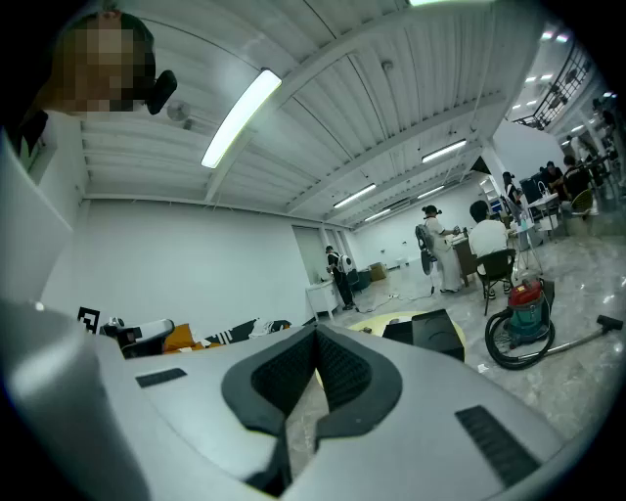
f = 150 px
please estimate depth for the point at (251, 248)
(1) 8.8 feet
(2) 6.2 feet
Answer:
1
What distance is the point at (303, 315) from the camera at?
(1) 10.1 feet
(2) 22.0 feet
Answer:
1
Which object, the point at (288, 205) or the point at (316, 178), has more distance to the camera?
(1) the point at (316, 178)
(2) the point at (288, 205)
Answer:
2
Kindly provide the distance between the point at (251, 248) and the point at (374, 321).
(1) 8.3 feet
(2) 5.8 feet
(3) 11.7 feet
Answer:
1
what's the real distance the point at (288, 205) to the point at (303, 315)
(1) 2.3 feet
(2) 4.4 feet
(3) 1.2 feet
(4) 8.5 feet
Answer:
4
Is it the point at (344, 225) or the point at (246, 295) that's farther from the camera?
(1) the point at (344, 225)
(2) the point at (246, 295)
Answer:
1
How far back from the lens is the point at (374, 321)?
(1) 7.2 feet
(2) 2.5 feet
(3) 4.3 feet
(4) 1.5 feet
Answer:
2
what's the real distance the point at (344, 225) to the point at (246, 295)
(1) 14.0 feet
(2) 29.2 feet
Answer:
1
